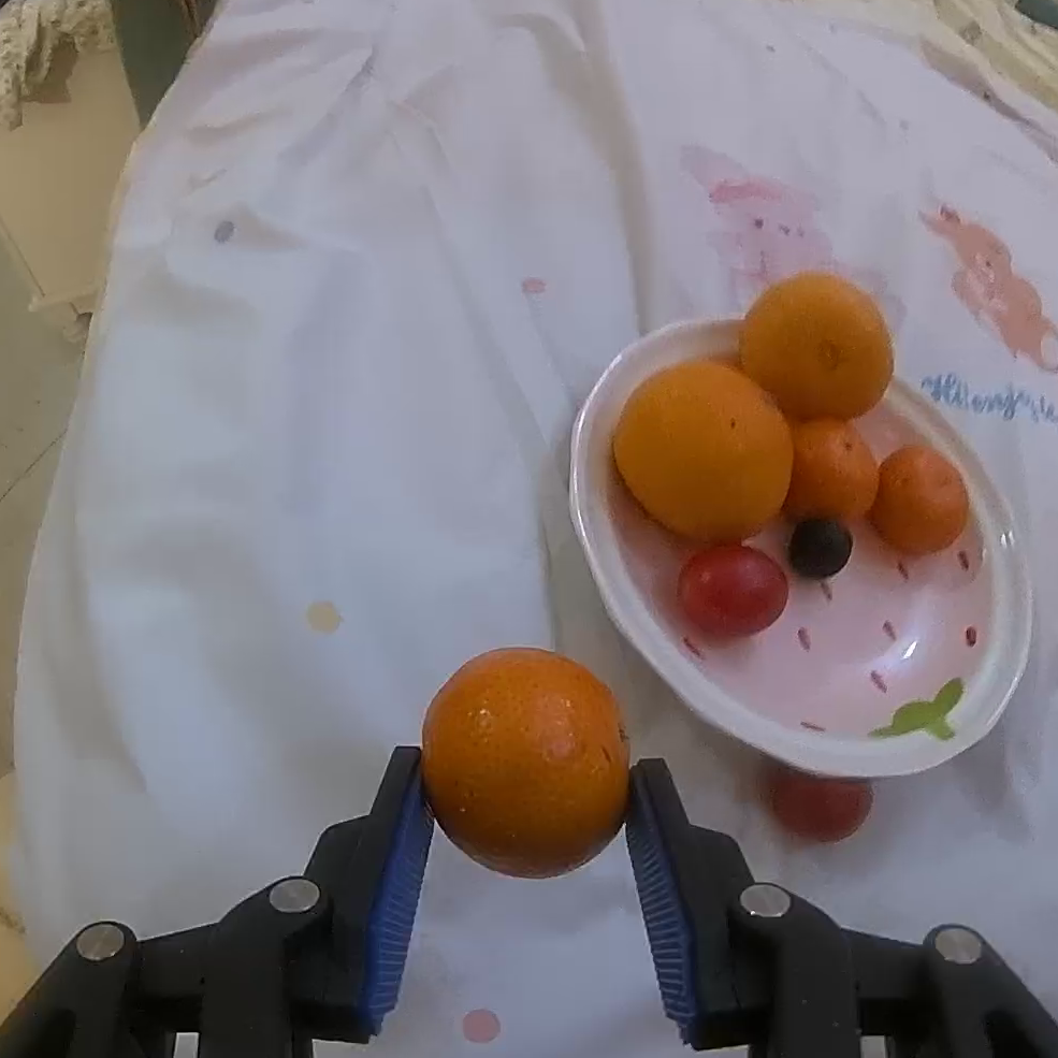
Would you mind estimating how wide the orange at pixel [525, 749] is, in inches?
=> about 1.4 in
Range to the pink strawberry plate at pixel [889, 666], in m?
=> about 0.226 m
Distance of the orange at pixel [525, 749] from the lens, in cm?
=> about 10.5 cm
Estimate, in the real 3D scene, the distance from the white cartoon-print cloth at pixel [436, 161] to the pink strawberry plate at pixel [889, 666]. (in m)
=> about 0.313 m
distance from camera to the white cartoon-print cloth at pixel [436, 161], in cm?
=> about 27.8 cm
